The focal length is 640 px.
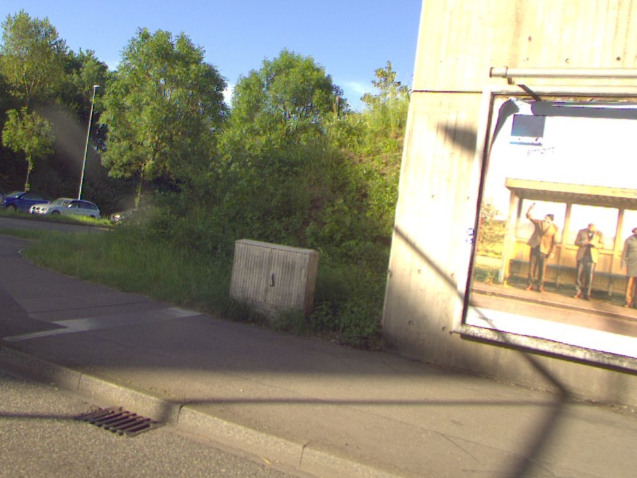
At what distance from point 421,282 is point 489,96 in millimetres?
2163

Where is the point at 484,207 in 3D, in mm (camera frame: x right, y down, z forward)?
(1800, -345, 7488)

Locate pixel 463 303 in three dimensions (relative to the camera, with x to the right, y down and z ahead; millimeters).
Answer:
(1580, 690, 7553)

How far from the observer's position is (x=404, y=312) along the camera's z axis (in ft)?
26.0

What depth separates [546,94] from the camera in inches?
289

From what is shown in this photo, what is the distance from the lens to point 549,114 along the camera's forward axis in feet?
24.1

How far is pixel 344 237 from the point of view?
10938mm

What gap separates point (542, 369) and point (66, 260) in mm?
8420

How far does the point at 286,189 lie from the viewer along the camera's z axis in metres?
12.3

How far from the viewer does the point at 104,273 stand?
10.7 metres

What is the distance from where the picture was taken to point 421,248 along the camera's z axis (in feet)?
25.8

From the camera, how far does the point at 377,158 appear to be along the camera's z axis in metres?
13.7

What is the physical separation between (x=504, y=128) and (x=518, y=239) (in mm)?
1188

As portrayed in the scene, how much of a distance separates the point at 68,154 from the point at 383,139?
5175cm

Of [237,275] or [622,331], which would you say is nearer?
[622,331]

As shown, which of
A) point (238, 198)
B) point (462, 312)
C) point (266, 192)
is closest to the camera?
point (462, 312)

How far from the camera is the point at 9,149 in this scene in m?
51.5

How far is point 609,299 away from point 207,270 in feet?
18.6

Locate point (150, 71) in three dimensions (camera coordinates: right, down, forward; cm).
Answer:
(-647, -623, 2377)

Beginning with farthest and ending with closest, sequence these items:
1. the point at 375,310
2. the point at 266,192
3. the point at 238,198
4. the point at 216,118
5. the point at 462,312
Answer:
the point at 216,118 → the point at 238,198 → the point at 266,192 → the point at 375,310 → the point at 462,312

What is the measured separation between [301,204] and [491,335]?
17.5 feet

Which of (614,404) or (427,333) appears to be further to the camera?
(427,333)

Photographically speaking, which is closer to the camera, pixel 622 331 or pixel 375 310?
pixel 622 331
